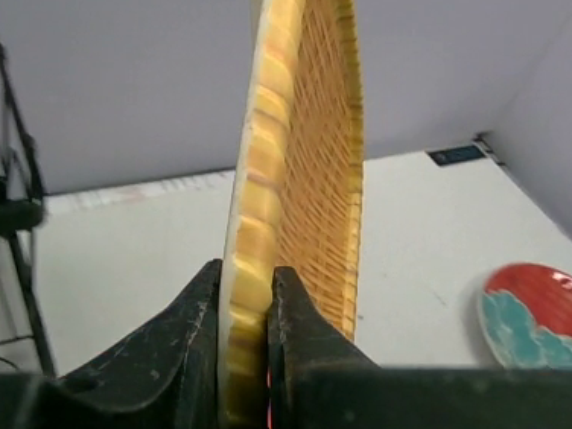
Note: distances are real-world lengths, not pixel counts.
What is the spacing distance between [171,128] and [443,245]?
0.37 meters

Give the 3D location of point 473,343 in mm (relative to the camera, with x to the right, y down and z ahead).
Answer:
(208, 142, 666)

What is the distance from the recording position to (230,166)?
0.76 m

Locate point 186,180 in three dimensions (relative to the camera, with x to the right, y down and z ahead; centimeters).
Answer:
(-11.9, -4.1, 71.4)

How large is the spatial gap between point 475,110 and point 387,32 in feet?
0.94

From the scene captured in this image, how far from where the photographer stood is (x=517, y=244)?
808mm

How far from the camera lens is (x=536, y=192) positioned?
37.42 inches

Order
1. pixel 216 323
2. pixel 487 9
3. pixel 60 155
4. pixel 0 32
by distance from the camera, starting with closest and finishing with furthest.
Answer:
pixel 216 323
pixel 0 32
pixel 60 155
pixel 487 9

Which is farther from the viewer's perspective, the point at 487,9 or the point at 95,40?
the point at 487,9

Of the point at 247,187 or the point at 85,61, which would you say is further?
the point at 85,61

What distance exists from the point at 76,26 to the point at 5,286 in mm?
245

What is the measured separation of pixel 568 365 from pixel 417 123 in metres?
0.39

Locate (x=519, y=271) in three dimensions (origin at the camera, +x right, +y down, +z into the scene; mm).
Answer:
(285, 69, 732)

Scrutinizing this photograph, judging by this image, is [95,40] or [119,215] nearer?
[95,40]

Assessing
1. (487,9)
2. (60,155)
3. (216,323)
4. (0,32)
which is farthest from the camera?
(487,9)

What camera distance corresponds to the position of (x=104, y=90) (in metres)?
0.58

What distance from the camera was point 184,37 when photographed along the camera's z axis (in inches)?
22.81

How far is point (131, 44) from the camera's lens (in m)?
0.56

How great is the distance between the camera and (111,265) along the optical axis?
597 millimetres

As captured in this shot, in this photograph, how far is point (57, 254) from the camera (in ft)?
1.92

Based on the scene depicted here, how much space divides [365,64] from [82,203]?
1.218 feet

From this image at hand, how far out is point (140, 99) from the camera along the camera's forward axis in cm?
61.2

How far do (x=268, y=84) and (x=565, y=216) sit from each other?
896 millimetres
